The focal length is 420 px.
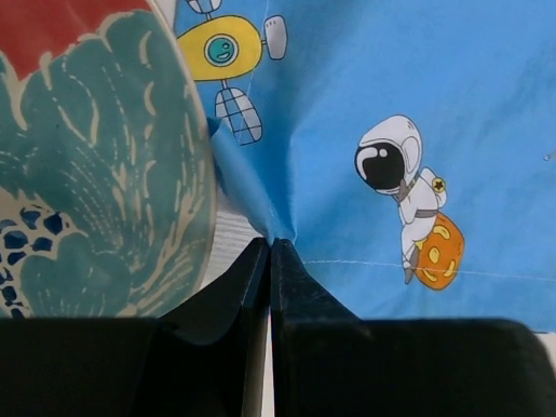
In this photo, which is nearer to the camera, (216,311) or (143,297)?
(216,311)

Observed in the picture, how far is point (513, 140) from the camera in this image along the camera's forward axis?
0.654 ft

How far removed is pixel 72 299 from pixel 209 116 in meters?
0.085

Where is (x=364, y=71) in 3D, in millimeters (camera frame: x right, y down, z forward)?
(33, -52, 160)

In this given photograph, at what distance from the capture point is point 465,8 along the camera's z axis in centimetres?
16.5

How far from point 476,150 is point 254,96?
0.111 m

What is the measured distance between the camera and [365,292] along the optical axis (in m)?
0.197

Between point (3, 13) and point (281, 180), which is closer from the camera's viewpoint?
point (3, 13)

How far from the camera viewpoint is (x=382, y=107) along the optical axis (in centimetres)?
17.0

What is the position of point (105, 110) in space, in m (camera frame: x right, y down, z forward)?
(-0.054, -0.030, 0.132)

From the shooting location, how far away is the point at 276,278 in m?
0.103

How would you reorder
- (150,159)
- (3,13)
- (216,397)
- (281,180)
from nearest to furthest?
(216,397) → (3,13) → (150,159) → (281,180)

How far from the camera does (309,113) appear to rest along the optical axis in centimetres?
15.7

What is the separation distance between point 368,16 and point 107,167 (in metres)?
0.107

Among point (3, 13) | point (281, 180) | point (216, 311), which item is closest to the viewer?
point (216, 311)

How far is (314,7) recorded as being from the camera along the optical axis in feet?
0.479

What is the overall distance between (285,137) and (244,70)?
28 millimetres

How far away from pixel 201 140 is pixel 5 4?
63 millimetres

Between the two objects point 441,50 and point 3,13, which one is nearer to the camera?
point 3,13

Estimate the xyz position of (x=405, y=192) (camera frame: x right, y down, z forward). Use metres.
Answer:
(0.058, -0.007, 0.191)

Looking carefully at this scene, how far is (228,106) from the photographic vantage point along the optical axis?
0.150m

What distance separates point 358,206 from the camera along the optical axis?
0.183 meters

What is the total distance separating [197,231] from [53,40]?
0.073m
